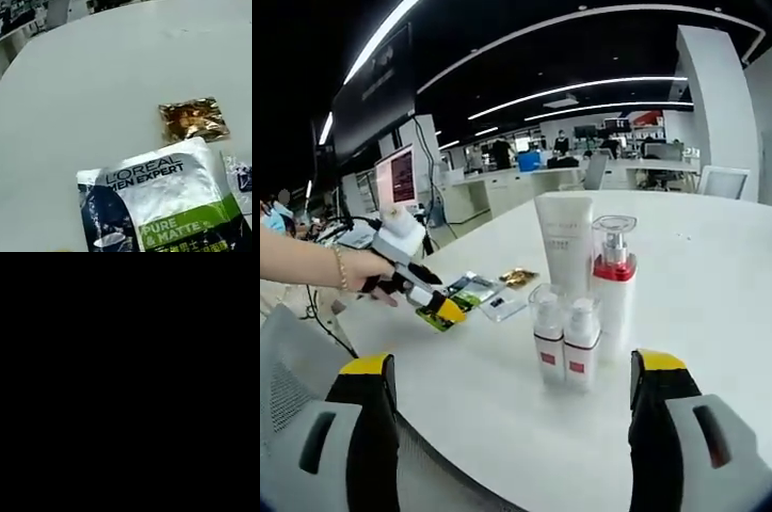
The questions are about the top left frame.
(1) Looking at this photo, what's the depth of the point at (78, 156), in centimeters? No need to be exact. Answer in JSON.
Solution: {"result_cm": 21}
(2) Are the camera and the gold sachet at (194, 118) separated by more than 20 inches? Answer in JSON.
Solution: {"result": false}
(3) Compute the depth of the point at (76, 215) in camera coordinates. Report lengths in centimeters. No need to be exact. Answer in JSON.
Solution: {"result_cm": 16}
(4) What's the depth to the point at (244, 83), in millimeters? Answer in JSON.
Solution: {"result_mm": 232}
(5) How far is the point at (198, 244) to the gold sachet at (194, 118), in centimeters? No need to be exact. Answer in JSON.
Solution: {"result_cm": 13}
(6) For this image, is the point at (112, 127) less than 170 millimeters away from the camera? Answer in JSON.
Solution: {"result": false}
